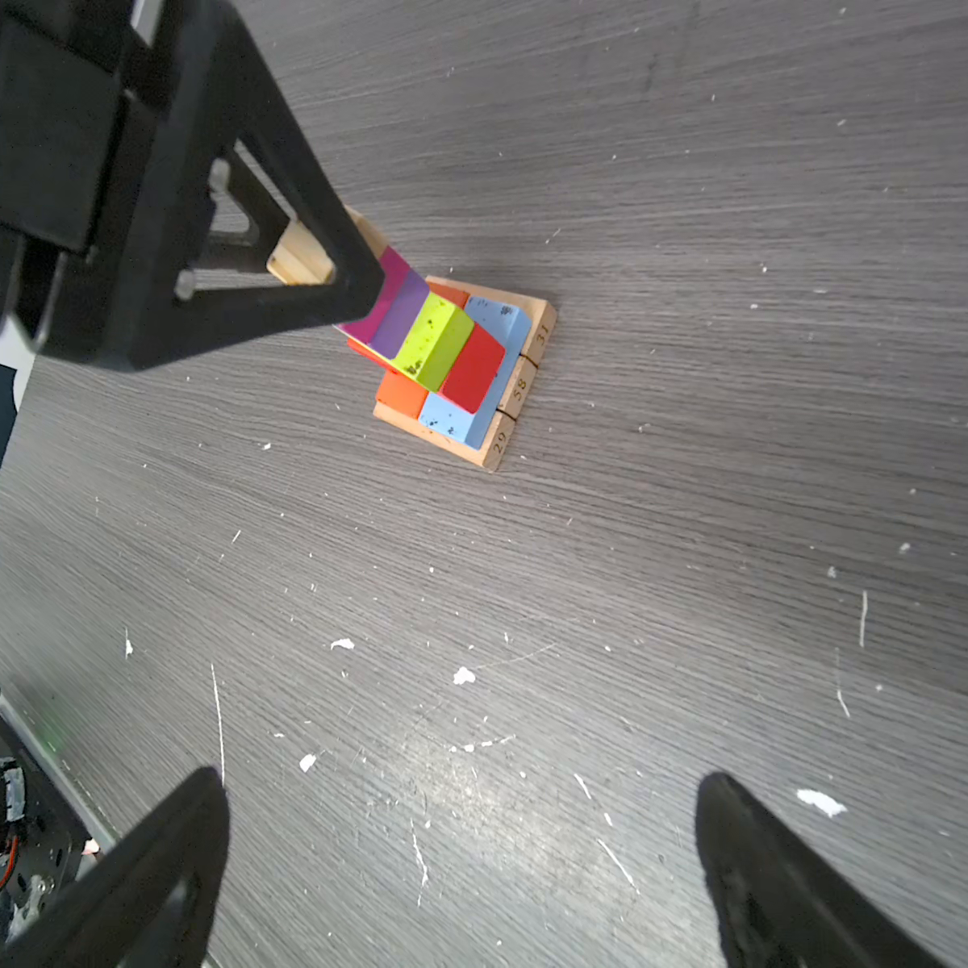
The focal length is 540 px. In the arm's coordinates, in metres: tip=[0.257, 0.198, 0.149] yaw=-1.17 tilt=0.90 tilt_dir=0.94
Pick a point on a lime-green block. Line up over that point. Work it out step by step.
Lime-green block: at (442, 327)
Spot straight below the gripper: (655, 715)
Gap right in the image ≈ -0.044 m
Gap up in the image ≈ 0.128 m
Image right, in the arm's axes = (cos(yaw), sin(yaw)) = (cos(-1.17), sin(-1.17)) = (0.390, -0.921)
Image up, in the arm's axes = (-sin(yaw), cos(yaw)) = (0.921, 0.390)
Move = gap right × image right + gap up × image up = -0.044 × (0.390, -0.921) + 0.128 × (0.921, 0.390) = (0.101, 0.090) m
Goal = tip + move = (0.257, 0.198) + (0.101, 0.090) = (0.358, 0.288) m
Length of the move = √(0.101² + 0.090²) = 0.135 m
Lined up to begin with (within 0.02 m)? 0.135 ≥ 0.02, so no
